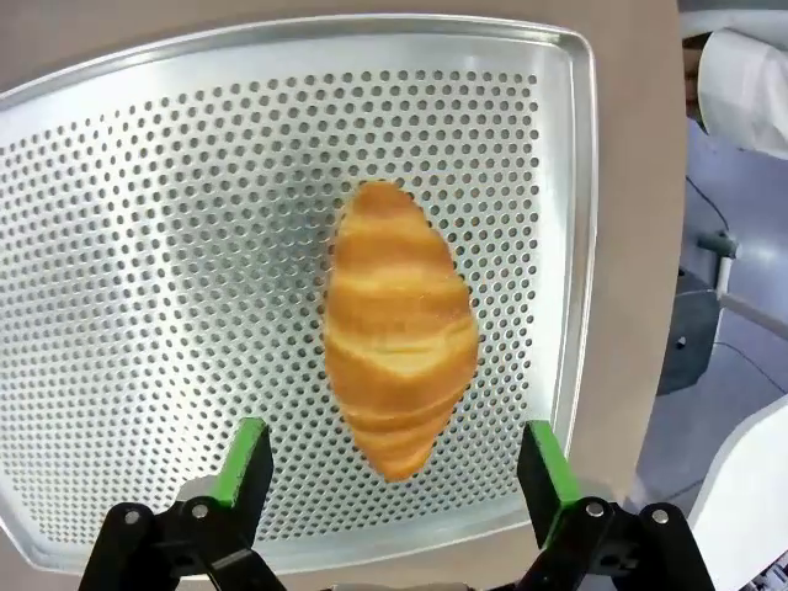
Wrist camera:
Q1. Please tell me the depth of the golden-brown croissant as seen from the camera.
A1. ~16.9 centimeters

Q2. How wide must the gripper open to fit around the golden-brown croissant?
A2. ~6.5 centimeters

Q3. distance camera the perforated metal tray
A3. ~18.2 centimeters

